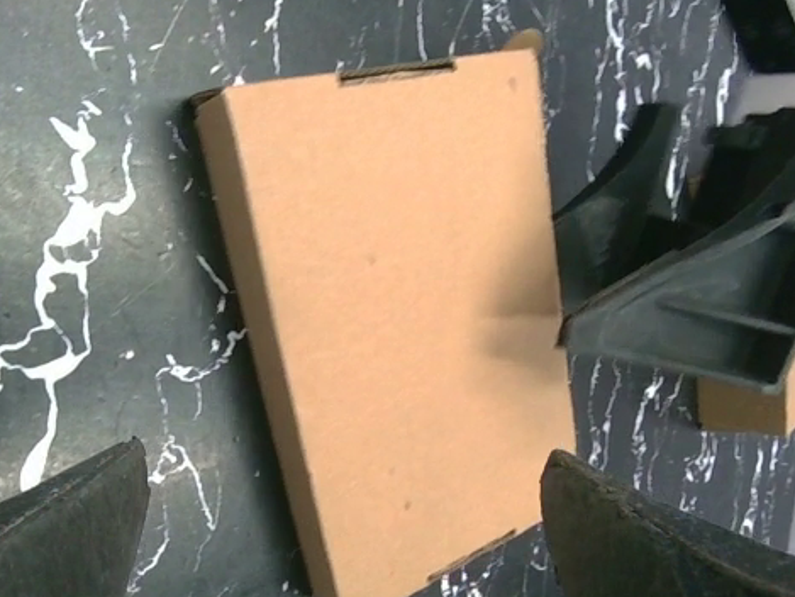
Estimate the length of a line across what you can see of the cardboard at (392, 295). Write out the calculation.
Physical size ≈ 19.6 cm
Endpoints: (364, 72), (430, 580)
Size in the image = √((430 − 364)² + (580 − 72)²) = 512 px
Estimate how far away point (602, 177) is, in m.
0.319
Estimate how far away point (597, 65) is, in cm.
36.4
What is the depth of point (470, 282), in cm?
25.9
